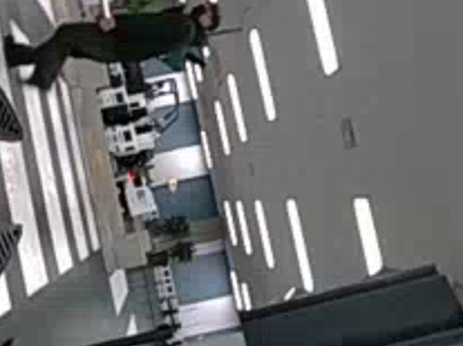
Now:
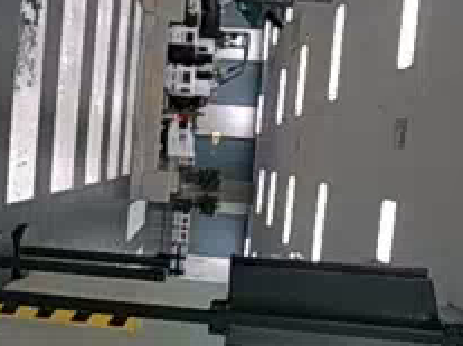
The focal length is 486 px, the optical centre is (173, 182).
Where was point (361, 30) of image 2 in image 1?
[279, 48]
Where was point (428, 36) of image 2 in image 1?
[344, 38]
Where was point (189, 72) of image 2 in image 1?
[128, 130]
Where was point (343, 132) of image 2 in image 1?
[293, 146]
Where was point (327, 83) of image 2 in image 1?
[263, 105]
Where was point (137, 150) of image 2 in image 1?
[101, 221]
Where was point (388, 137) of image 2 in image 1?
[337, 140]
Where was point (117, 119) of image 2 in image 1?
[73, 197]
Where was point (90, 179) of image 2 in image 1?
[63, 267]
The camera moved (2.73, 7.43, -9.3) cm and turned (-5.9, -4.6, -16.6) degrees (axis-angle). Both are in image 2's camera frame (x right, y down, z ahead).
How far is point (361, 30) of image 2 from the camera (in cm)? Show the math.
In image 1: (279, 48)
Lens distortion: small
With the camera's turn undone = (279, 48) rotated by (5.9, 4.6, 16.6) degrees = (368, 33)
Parallax in x = 368 − 361 = 7 px, too small to triangulate
Depth by eye ≈ 534.2 cm
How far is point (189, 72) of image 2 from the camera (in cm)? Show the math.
In image 1: (128, 130)
Lens distortion: small
With the camera's turn undone = (128, 130) rotated by (5.9, 4.6, 16.6) degrees = (190, 74)
Parallax in y = 74 − 72 = 2 px, too small to triangulate
Depth by eye ≈ 862.0 cm
